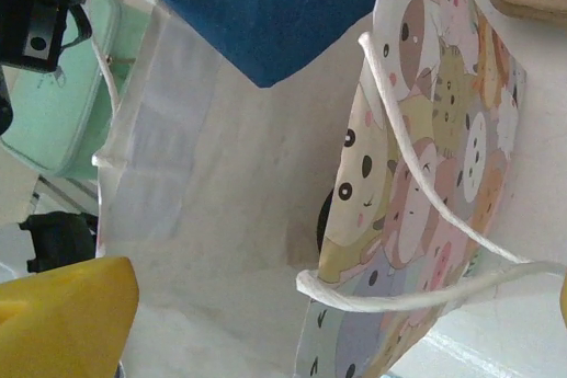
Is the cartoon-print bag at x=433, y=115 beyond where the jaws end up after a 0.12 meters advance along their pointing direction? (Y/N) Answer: N
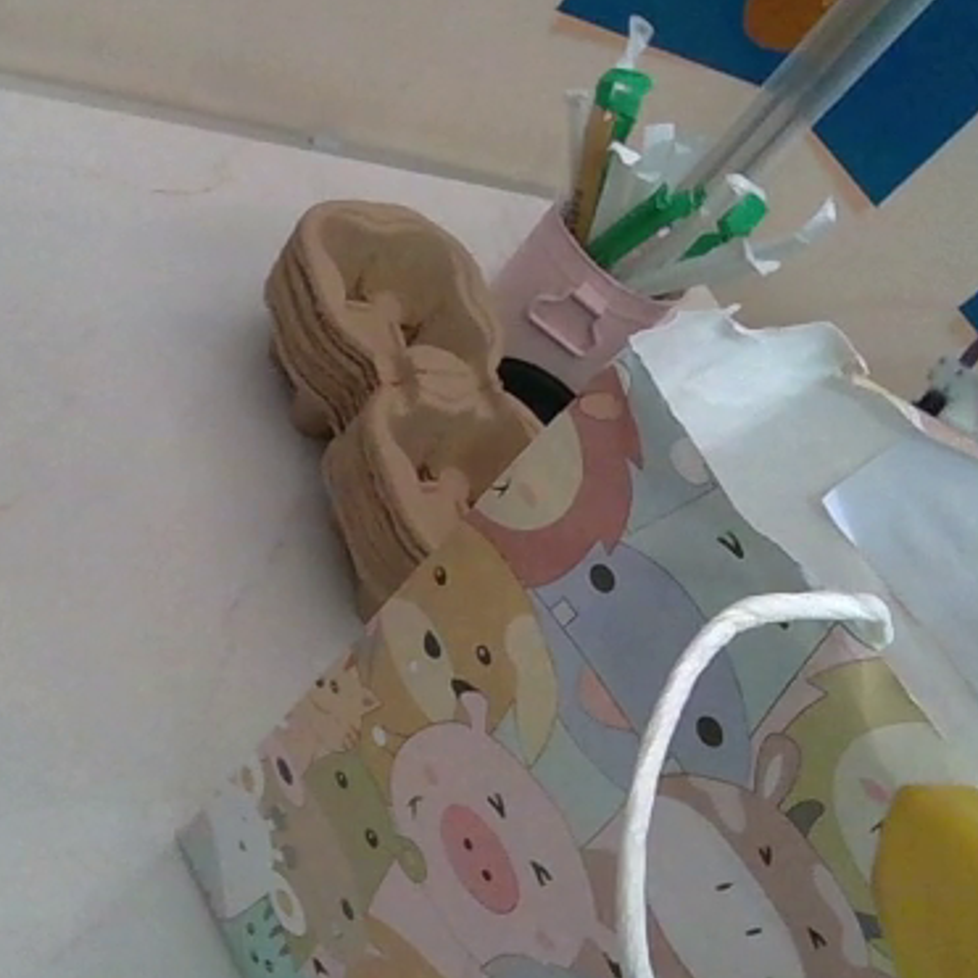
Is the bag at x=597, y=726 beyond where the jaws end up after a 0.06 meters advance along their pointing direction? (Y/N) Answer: Y
